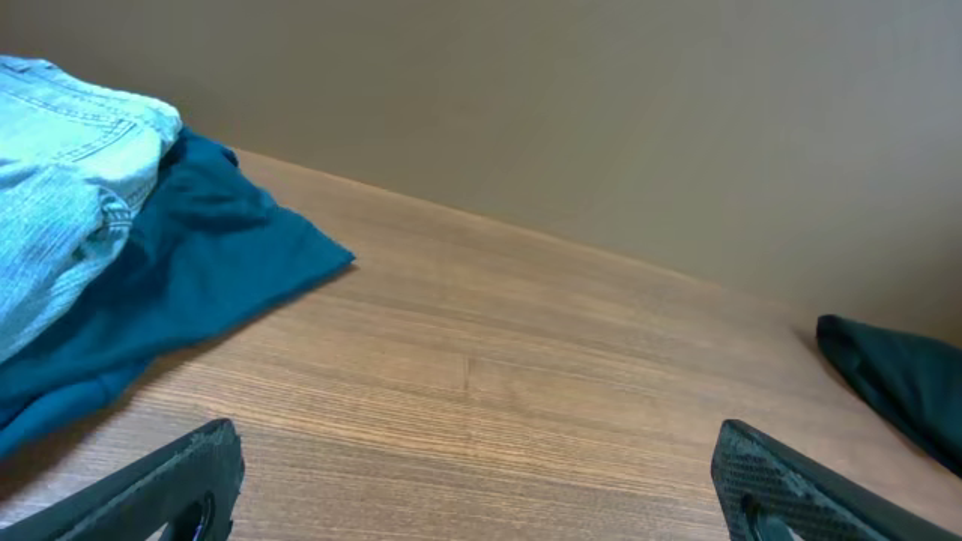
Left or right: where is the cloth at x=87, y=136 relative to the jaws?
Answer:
Left
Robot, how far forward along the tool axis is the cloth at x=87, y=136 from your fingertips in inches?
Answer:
12.6 inches
